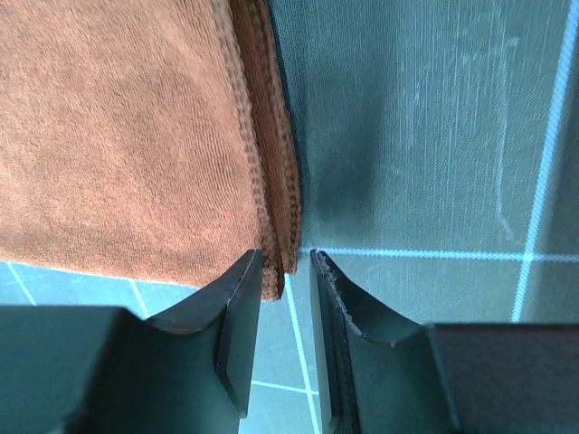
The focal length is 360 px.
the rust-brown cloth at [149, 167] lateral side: left
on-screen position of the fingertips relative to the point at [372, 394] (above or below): above
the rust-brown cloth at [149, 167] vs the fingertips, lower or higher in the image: higher
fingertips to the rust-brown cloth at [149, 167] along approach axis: 3.0 cm
